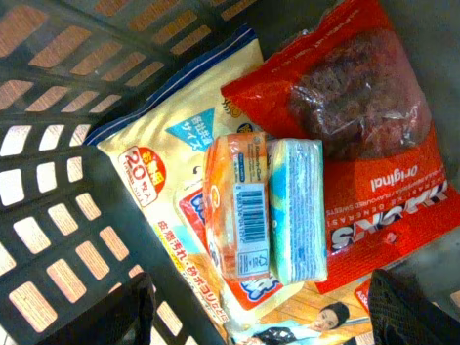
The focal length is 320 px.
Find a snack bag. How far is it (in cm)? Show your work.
Position in the image: (333, 92)
Edges: (297, 39), (403, 255)
Apparent size = √((403 - 297)² + (255 - 39)²) = 241 px
Physical size ≈ 14.4 cm
Distance from the camera = focal length · physical size / apparent size = 320 · 14.4 / 241 = 19.1 cm
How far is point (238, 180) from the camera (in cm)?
15.3
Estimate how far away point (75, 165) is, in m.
0.214
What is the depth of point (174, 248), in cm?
21.0
